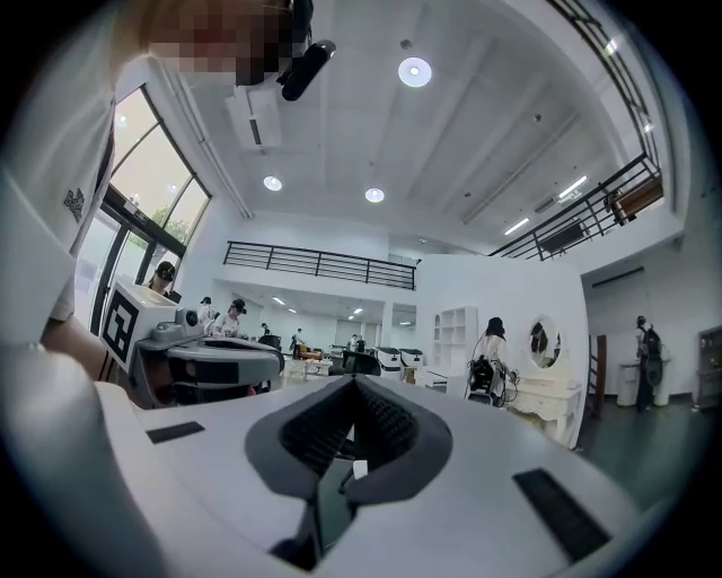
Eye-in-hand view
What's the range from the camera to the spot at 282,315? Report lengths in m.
7.2
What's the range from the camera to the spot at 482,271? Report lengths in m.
2.5
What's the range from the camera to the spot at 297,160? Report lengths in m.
4.1
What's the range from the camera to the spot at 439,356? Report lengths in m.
3.1
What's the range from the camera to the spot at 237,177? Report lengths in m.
4.0
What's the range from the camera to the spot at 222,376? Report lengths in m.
0.1
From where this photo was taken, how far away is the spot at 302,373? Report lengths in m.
4.4
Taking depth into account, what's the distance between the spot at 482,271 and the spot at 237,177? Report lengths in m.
6.9
